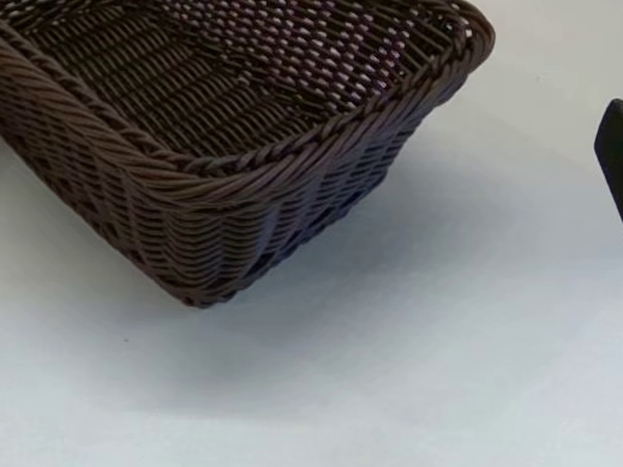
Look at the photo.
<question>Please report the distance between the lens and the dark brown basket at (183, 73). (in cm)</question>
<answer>About 43.4 cm</answer>
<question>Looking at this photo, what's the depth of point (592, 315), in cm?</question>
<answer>About 34.7 cm</answer>
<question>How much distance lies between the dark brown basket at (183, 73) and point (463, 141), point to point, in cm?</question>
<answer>About 16.0 cm</answer>
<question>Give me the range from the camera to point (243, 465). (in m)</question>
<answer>About 0.279 m</answer>
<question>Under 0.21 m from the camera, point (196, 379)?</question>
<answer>No</answer>
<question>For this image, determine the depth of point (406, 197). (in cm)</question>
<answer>About 39.0 cm</answer>
